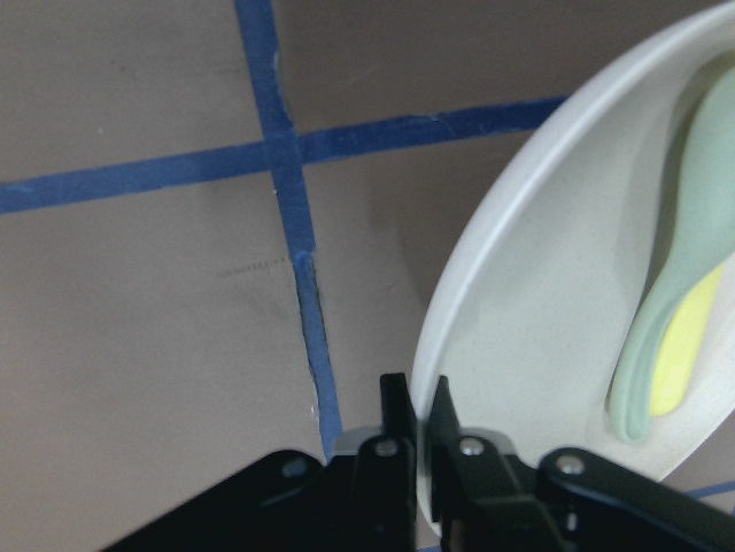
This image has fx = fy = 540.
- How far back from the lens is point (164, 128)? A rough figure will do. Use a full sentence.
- The camera is separated from point (164, 128) by 16 cm.
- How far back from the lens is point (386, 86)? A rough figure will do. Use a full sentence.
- The camera is separated from point (386, 86) by 16 cm.
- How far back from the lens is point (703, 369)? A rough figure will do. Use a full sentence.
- The camera is separated from point (703, 369) by 23 cm.
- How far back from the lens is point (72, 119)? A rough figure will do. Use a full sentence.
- The camera is separated from point (72, 119) by 15 cm.
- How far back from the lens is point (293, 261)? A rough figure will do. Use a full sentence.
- The camera is separated from point (293, 261) by 19 cm.
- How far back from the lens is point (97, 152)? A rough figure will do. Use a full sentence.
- The camera is separated from point (97, 152) by 16 cm.
